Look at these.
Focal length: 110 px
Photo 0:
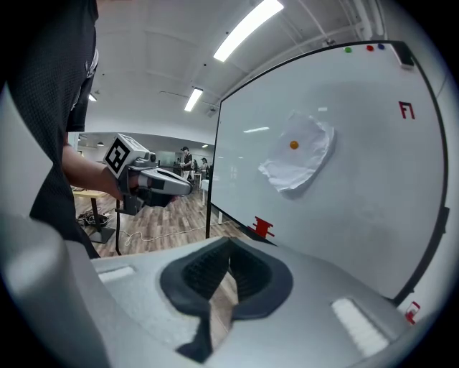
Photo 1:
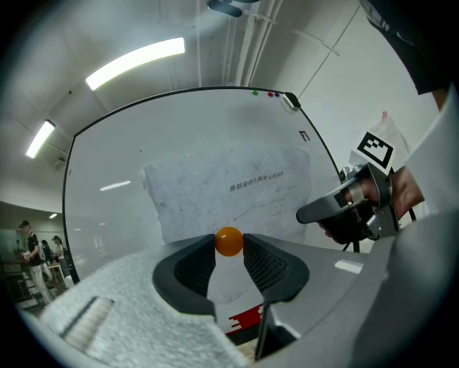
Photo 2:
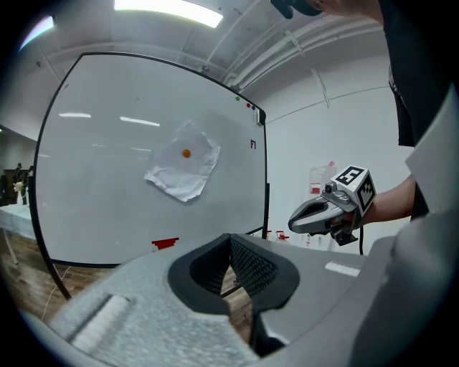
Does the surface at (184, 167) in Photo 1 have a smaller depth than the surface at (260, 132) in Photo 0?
Yep.
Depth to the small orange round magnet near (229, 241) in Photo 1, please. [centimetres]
About 10.0 cm.
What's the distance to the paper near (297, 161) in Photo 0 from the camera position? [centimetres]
About 35.8 cm.
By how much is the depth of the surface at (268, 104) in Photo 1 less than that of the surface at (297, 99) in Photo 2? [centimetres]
74.5 cm.
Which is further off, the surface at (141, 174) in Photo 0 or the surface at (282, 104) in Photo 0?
The surface at (282, 104) in Photo 0.
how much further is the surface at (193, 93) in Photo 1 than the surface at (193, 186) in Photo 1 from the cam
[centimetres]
About 11.0 cm.
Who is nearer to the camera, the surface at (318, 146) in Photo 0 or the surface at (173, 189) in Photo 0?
The surface at (173, 189) in Photo 0.
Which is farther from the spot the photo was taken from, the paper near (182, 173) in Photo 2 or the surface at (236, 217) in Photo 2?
The surface at (236, 217) in Photo 2.
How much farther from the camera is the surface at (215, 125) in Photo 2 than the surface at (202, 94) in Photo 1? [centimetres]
11.7 cm.
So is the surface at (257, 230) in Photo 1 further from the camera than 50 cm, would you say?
Nope.
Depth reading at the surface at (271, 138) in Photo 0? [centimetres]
About 45.4 cm.
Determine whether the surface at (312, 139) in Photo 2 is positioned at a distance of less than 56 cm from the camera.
Nope.
